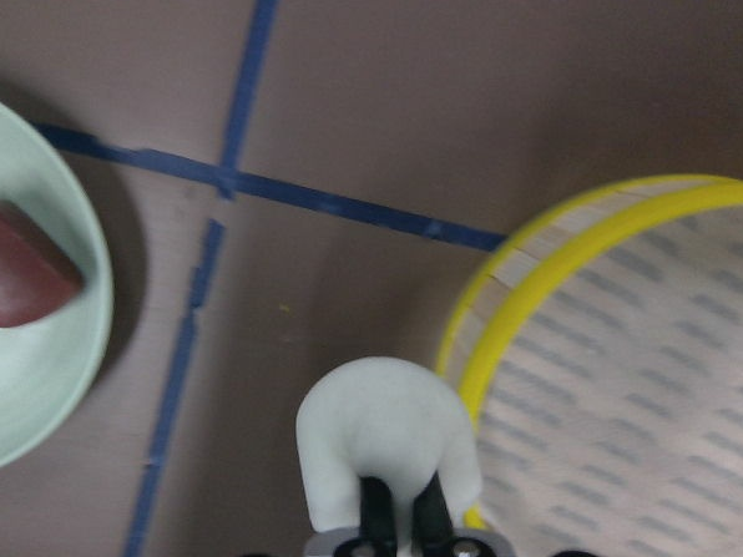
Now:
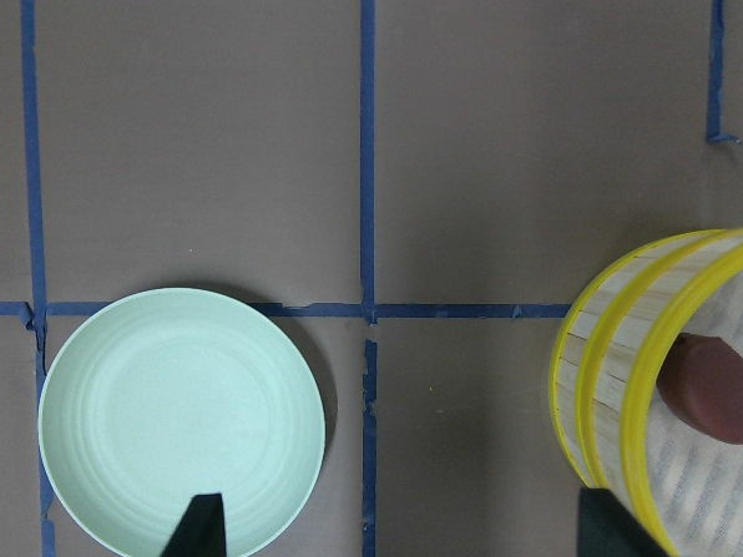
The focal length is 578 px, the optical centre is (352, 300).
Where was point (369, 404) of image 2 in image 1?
[193, 310]
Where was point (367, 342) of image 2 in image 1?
[211, 222]
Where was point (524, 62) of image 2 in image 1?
out of view
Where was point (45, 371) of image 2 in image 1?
out of view
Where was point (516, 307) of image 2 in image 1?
[433, 223]
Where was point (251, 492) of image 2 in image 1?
out of view
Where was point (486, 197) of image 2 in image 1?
[437, 49]
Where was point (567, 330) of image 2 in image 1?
[490, 271]
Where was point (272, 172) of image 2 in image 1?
out of view
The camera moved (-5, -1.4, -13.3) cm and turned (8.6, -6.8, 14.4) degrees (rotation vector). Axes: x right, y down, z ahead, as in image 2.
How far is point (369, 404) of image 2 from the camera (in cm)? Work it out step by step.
Same point in image 1: (193, 310)
Lens distortion: small
With the camera's turn undone = (193, 310) rotated by (-8.6, 6.8, -14.4) degrees = (280, 426)
Shift in x = 280 - 369 = -89 px
Pixels from centre = 280 - 352 = -72 px
Depth = (focal length * move right - pixels from centre * move ahead) / shift = (578 * (-5) - (-72) * (-13.3)) / (-89) = (-2890 - 957.6) / (-89) = -3847.6 / (-89) = 43.2 cm
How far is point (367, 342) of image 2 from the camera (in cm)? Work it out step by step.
Same point in image 1: (211, 222)
Lens distortion: small
With the camera's turn undone = (211, 222) rotated by (-8.6, 6.8, -14.4) degrees = (278, 337)
Shift in x = 278 - 367 = -89 px
Pixels from centre = 278 - 352 = -74 px
Depth = (focal length * move right - pixels from centre * move ahead) / shift = (578 * (-5) - (-74) * (-13.3)) / (-89) = (-2890 - 984.2) / (-89) = -3874.2 / (-89) = 43.5 cm
